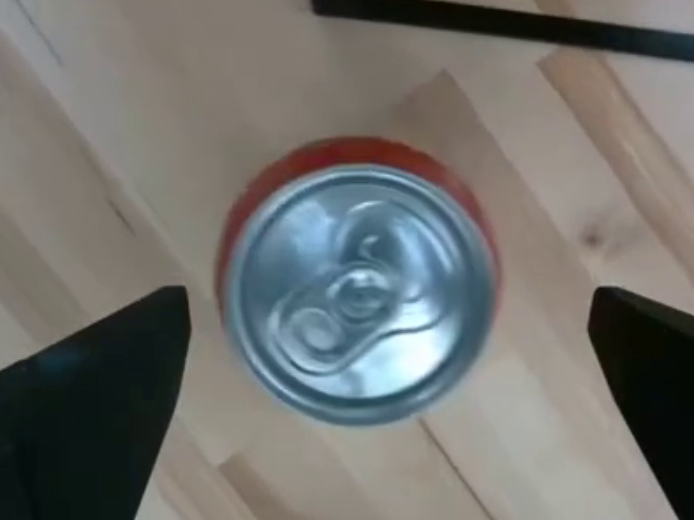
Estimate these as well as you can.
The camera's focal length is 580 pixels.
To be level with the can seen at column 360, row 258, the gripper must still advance 1 centimeter.
